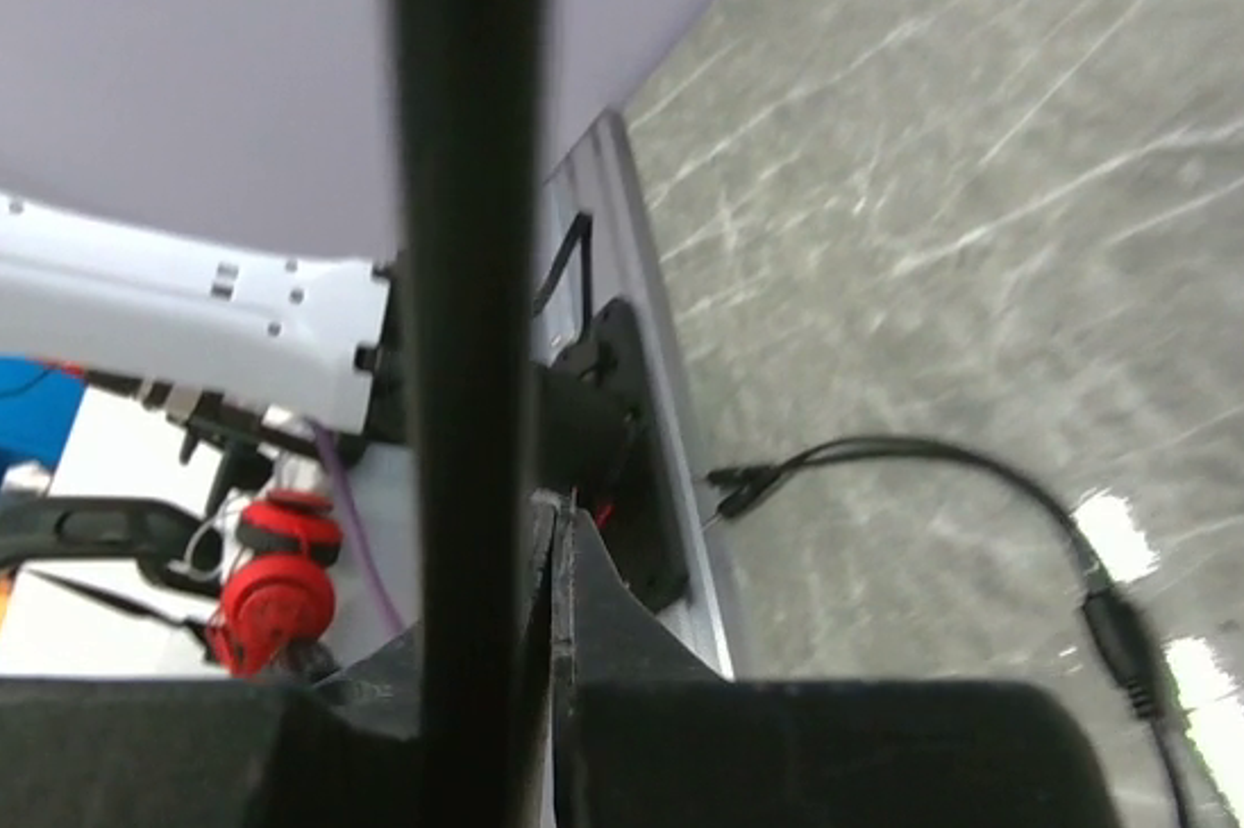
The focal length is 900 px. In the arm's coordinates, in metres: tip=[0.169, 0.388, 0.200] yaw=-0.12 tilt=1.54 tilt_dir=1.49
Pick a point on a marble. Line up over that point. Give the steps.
Marble: pixel (965, 153)
Going straight down, the gripper lands at: (1119, 746)
Error right in the image ≈ 0.023 m (as if seen from straight overhead; perspective puts the point's pixel left of the landing spot)
Error up in the image ≈ 0.229 m
Image right, in the arm's axes = (cos(yaw), sin(yaw)) = (cos(-0.12), sin(-0.12)) = (0.993, -0.120)
Image up, in the arm's axes = (-sin(yaw), cos(yaw)) = (0.120, 0.993)
Move = error right * image right + error up * image up = 0.023 * (0.993, -0.120) + 0.229 * (0.120, 0.993) = (0.050, 0.225) m
Target = tip + move = (0.169, 0.388) + (0.050, 0.225) = (0.219, 0.613) m
Distance to move = sqrt(0.050^2 + 0.225^2) = 0.230 m
Already lined up (within 0.02 m)? 0.230 >= 0.02, so no
